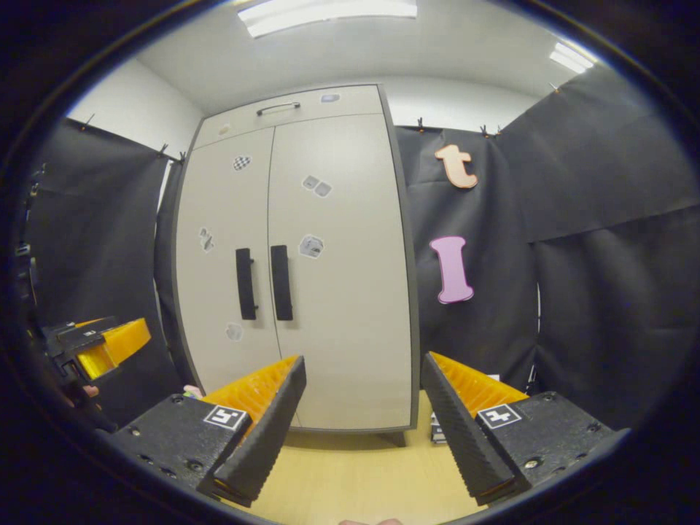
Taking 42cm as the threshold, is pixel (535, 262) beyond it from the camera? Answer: Yes.
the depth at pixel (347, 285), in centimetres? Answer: 42.2cm.
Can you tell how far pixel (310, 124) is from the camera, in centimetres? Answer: 45.4cm.
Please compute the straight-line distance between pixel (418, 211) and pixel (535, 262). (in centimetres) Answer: 69.7cm.
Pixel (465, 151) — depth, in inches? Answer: 40.3in.
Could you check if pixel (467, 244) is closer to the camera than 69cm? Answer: No.
